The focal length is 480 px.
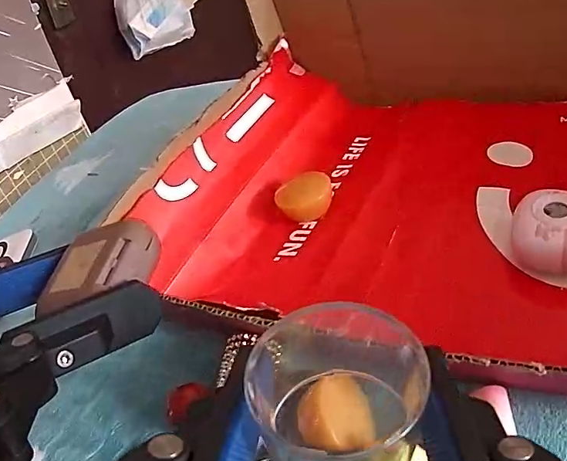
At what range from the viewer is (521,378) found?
0.150 m

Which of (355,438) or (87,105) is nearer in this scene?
(355,438)

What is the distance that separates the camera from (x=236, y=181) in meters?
0.333

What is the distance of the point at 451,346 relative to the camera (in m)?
0.198

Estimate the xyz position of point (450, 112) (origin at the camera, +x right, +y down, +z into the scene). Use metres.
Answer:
(0.132, -0.096, 0.354)

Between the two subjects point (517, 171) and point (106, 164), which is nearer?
point (517, 171)

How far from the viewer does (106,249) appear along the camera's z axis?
0.535 feet

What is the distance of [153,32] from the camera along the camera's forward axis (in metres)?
1.045

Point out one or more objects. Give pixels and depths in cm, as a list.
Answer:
- box [491, 28]: 30.9 cm

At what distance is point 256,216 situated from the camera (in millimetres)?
318

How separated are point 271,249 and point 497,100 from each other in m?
0.221

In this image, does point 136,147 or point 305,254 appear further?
point 136,147

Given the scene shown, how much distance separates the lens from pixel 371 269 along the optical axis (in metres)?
0.250

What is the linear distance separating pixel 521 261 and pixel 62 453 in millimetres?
269

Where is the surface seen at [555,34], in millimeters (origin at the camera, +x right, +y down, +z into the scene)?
(195, -147, 285)

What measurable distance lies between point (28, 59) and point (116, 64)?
293 mm

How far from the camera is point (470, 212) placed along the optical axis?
0.258 m

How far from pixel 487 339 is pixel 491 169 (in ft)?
0.438
